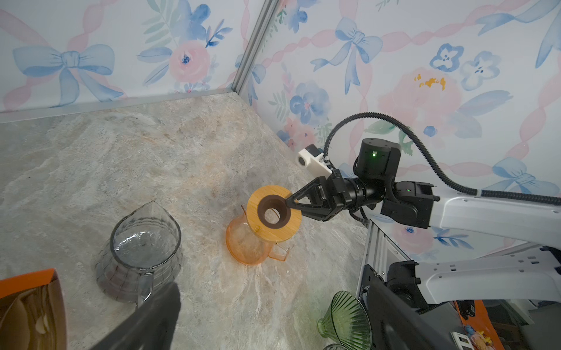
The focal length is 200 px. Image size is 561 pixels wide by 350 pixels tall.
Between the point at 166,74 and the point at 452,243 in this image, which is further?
the point at 452,243

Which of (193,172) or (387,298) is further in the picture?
(193,172)

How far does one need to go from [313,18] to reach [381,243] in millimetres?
739

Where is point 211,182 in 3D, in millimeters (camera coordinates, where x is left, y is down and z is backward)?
(154, 8, -471)

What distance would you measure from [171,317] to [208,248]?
1.033 feet

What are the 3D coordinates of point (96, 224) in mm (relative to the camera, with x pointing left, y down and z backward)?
(284, 67, -311)

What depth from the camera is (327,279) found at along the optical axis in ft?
1.60

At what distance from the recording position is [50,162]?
32.4 cm

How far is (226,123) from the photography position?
63.0cm

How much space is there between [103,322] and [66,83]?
420 mm

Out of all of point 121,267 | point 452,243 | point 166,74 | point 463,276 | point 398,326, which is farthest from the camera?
point 452,243

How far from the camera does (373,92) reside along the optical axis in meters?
0.60

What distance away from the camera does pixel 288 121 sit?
2.549 ft

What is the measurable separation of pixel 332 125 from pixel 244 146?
320mm

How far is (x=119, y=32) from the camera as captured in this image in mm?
399

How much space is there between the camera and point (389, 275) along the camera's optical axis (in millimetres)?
467

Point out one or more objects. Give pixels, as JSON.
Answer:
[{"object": "orange box", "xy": [27, 279]}]

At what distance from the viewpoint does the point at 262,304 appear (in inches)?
14.75
